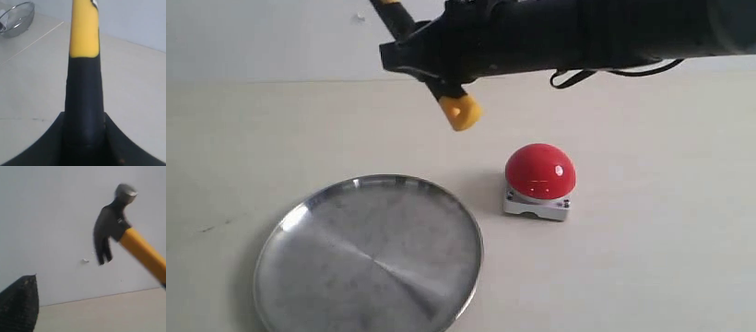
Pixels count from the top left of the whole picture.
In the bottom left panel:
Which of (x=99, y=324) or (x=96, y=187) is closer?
(x=96, y=187)

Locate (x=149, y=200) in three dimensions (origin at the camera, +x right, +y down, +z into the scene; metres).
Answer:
(0.148, -0.109, 0.502)

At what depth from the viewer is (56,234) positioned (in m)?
0.538

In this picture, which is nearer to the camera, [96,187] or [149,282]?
[96,187]

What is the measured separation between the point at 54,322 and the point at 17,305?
0.524 meters

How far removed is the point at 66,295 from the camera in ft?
2.084

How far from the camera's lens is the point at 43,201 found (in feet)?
1.628

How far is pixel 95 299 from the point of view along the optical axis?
64.1cm

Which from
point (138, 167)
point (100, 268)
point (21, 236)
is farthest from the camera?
point (100, 268)

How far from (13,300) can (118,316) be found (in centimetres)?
51.8

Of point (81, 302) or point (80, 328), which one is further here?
point (81, 302)

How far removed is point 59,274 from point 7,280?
0.406 ft

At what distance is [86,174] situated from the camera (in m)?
0.468

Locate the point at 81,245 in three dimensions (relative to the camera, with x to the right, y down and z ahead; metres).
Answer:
(-0.004, -0.009, 0.557)

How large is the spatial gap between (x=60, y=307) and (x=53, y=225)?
0.235m

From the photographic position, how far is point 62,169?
461 mm

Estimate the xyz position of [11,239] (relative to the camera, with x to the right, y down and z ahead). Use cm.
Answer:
(-15.7, -2.2, 53.9)

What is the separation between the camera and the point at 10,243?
0.544m

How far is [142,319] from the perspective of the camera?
56.3 cm

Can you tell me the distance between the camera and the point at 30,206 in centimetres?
50.1

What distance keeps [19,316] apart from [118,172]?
16.54 inches

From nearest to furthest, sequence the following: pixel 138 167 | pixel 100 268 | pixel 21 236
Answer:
1. pixel 138 167
2. pixel 21 236
3. pixel 100 268

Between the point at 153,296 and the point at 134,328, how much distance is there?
0.113m
